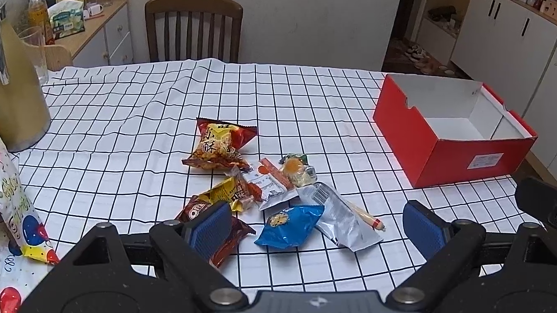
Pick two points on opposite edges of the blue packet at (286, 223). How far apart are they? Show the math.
Real size ≈ 5.4 cm
Edge pixels: (272, 214), (308, 236)
Size in pixels = √((308 - 272)² + (236 - 214)²) = 42 px
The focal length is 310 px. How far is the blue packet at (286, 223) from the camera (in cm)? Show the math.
Distance = focal length · real size / size in pixels = 310 · 5.4 / 42 = 39.9 cm
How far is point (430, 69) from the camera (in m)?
2.784
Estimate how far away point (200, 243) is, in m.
0.102
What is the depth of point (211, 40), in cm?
125.5
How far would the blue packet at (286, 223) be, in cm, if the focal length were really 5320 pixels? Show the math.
Distance = focal length · real size / size in pixels = 5320 · 5.4 / 42 = 684.0 cm
